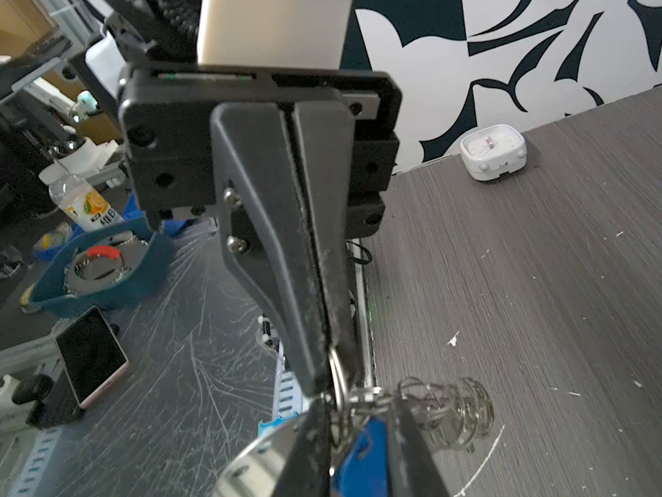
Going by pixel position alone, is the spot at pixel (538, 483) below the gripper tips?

Yes.

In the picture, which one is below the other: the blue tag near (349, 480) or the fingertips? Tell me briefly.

The blue tag near (349, 480) appears below the fingertips in the picture.

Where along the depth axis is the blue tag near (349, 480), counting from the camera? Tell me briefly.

Around 0.086 m.

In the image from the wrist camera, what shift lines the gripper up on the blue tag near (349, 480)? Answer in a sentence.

The offset is 0.001 m left and 0.004 m down.

